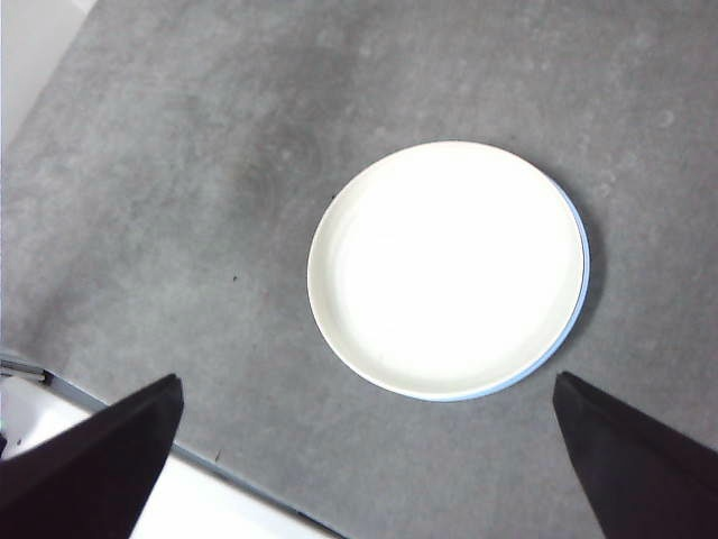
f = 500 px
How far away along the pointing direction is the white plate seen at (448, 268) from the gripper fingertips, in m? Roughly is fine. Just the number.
0.26
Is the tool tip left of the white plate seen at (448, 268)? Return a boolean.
True
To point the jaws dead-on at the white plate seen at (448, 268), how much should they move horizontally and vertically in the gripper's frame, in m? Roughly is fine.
0.06 to the right, 0.07 down
